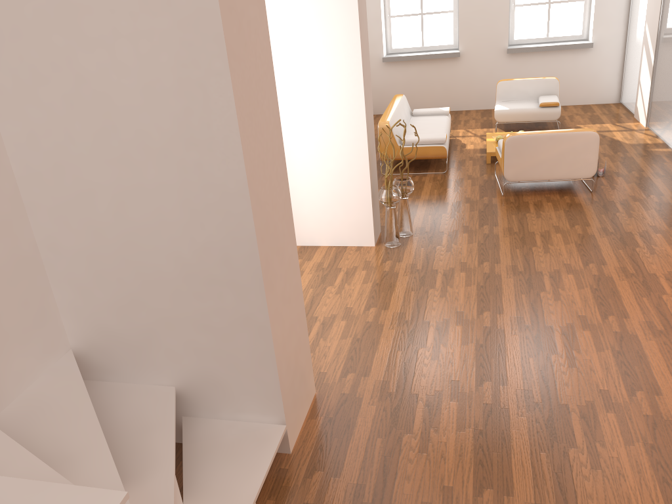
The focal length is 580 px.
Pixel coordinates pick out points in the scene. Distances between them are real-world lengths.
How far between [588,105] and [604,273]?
6400 millimetres

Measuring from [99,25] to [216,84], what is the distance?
51 centimetres

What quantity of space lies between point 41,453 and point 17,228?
39.8 inches

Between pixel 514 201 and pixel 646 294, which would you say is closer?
pixel 646 294

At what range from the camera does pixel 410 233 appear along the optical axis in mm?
5391

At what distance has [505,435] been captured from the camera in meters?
2.95

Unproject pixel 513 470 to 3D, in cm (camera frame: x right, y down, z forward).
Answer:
(83, 103, 274)

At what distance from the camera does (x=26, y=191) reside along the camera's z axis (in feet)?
8.71

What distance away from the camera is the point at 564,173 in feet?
19.4

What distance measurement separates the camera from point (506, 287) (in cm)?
434

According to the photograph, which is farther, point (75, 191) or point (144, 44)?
point (75, 191)

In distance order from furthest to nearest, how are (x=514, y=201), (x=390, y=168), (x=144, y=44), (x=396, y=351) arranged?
(x=514, y=201) > (x=390, y=168) > (x=396, y=351) > (x=144, y=44)

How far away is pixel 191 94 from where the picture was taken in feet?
7.48

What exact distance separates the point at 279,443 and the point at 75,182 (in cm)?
153

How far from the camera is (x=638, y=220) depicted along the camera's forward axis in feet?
17.2

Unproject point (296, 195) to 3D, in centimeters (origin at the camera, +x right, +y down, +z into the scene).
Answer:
(-35, -50, 523)

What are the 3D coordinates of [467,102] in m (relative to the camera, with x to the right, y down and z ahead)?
(2.33, -2.64, 10.29)

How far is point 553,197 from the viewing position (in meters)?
5.97

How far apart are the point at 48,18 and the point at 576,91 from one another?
30.6ft

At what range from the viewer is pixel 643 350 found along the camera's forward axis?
3.49 meters

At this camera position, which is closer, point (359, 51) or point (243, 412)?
point (243, 412)

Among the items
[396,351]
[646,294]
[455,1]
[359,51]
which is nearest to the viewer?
[396,351]

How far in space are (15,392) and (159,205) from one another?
1100 mm
